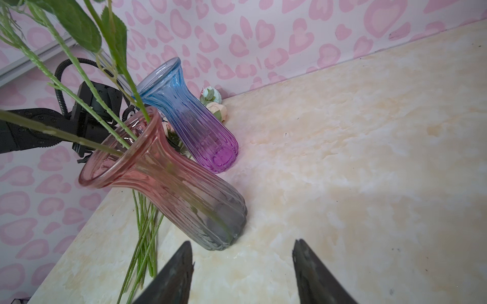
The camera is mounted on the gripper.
How far must you still advance to be level with the vase at pixel (210, 143)? No need to be exact.
=> Around 271 millimeters to go.
In which direction and by how much should the end effector translate sideways to align with the vase at pixel (210, 143)? No need to be exact.
=> 69 millimeters left, roughly.
